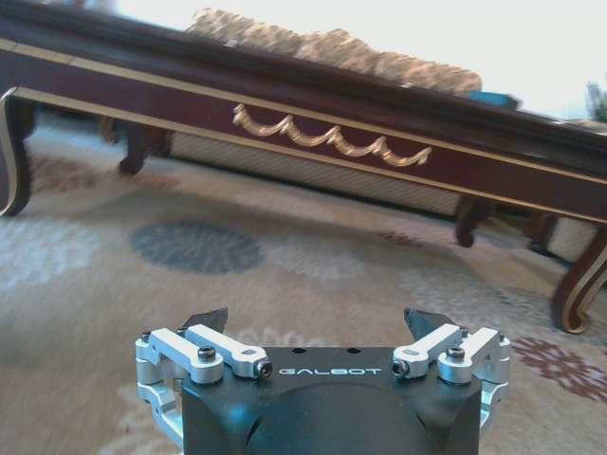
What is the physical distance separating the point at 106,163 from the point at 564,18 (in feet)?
10.47

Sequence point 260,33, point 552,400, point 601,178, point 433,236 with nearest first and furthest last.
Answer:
point 552,400 → point 601,178 → point 433,236 → point 260,33

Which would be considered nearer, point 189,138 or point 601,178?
point 601,178

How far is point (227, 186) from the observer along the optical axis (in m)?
1.80

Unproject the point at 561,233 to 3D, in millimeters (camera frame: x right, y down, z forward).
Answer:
(1248, 16, 1751)

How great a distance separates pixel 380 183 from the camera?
2081mm

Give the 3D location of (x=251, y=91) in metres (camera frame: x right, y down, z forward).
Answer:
(-0.105, -0.309, 0.824)

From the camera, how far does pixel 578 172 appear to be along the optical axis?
2.858 ft

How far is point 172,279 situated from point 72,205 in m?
0.53

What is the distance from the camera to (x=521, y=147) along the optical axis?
0.85 m

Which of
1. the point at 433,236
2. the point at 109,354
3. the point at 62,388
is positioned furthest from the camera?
the point at 433,236

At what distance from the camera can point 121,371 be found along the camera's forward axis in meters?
0.53

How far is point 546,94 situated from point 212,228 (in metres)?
2.88

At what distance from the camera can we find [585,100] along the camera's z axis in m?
2.80

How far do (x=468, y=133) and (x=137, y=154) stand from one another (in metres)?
1.30

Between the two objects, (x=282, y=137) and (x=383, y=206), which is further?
(x=383, y=206)

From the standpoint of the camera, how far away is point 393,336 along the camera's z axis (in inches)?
31.06

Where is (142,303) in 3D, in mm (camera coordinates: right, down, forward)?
(-298, 141, 706)

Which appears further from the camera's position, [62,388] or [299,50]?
[299,50]

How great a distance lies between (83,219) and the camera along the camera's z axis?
1.03m

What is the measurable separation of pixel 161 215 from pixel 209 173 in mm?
816

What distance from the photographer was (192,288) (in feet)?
2.63

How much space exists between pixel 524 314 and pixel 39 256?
49.29 inches
